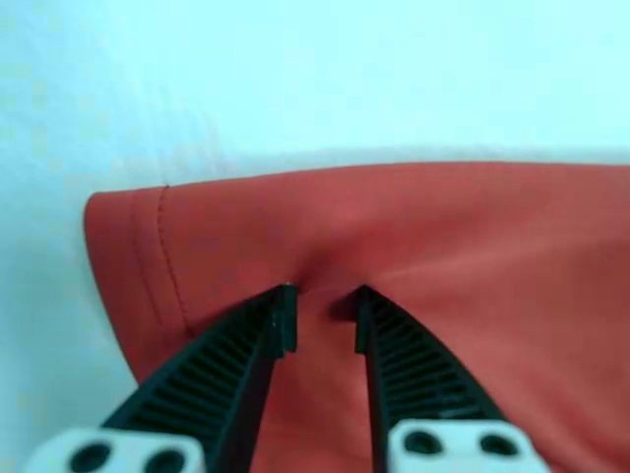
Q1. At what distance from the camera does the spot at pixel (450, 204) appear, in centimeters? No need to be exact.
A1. 13 centimeters

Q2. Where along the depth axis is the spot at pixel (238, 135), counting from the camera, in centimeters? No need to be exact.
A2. 13 centimeters

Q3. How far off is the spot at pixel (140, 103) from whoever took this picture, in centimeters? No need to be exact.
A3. 12 centimeters

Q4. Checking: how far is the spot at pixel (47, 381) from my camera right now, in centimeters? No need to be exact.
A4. 14 centimeters

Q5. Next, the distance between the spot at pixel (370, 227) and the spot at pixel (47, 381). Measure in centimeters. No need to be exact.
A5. 12 centimeters

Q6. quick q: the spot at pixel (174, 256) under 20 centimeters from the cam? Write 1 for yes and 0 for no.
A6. 1

